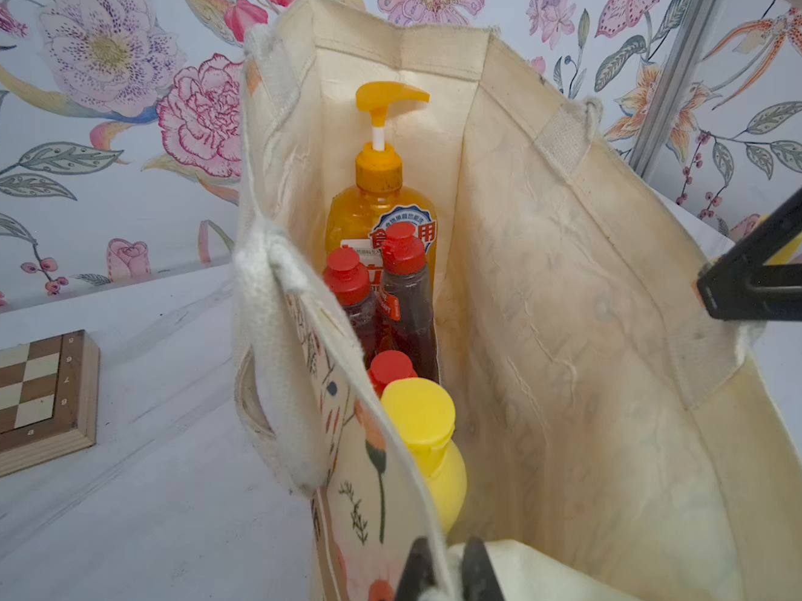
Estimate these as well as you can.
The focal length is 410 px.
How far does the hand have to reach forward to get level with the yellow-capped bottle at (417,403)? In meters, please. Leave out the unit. 0.055
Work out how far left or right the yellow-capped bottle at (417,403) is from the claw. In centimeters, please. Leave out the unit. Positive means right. -1.2
